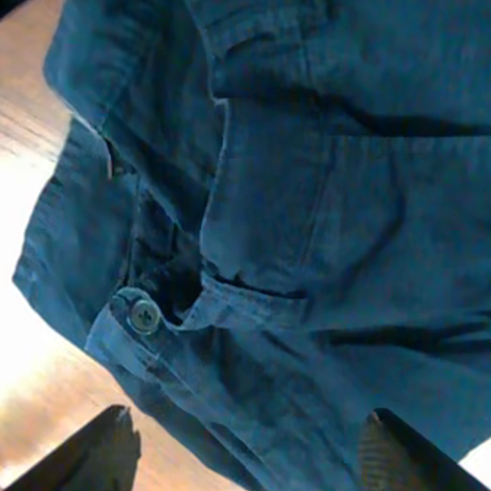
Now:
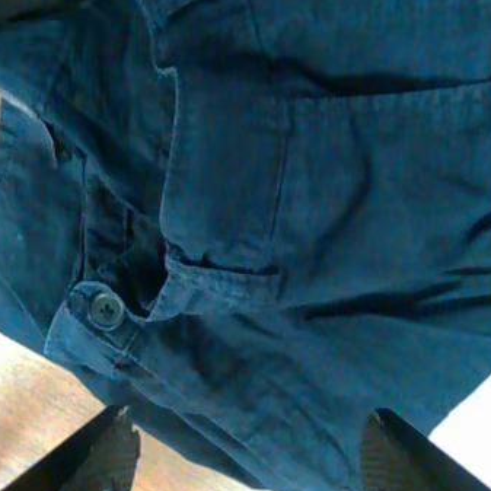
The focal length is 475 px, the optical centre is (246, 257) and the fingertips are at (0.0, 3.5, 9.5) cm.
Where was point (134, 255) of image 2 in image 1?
[175, 266]
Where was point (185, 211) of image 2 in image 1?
[223, 233]
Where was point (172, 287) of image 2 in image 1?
[206, 301]
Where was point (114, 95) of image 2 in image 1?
[169, 118]
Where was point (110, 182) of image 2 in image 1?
[159, 198]
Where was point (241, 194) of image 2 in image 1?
[276, 221]
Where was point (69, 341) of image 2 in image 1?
[108, 341]
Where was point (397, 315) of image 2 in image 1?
[421, 350]
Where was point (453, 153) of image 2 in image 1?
[488, 199]
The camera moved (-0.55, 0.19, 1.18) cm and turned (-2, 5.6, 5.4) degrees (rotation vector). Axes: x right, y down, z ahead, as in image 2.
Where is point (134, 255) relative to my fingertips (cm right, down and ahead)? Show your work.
Same point in image 1: (175, 266)
Lens distortion: small
With the camera's turn undone = (175, 266) rotated by (2, -5.6, -5.4) degrees = (127, 258)
Disparity in x = 127 − 134 = -7 px, too small to triangulate
Estimated depth ≈ 24.7 cm
Right of the camera = (x − centre x) × depth / focal length = (134 − 246) × 24.7 / 475 = -5.8 cm
Down from the camera = (y − centre y) × depth / focal length = (255 − 257) × 24.7 / 475 = -0.1 cm
Offset = (right, down, depth) − fingertips = (-5.8, -0.1, 24.7) − (0.0, 3.5, 9.5) = (-5.8, -3.6, 15.2) cm
Between the fingers? no
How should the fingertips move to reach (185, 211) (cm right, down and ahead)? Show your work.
Same point in image 1: (223, 233)
Lens distortion: small
With the camera's turn undone = (223, 233) rotated by (2, -5.6, -5.4) degrees = (173, 221)
Disparity in x = 173 − 185 = -12 px
Pixels from centre = 173 − 246 = -73 px
Depth = (focal length × move right − pixels from centre × move ahead) / disparity = (475 × (-0.55) − (-73) × 1.18) / (-12) = (-261.25 − (-86.14)) / (-12) = -175.11 / (-12) = 14.6 cm
Right of the camera = (x − centre x) × depth / focal length = (185 − 246) × 14.6 / 475 = -1.9 cm
Down from the camera = (y − centre y) × depth / focal length = (211 − 257) × 14.6 / 475 = -1.4 cm
Offset = (right, down, depth) − fingertips = (-1.9, -1.4, 14.6) − (0.0, 3.5, 9.5) = (-1.9, -4.9, 5.1) cm
Between the fingers? no
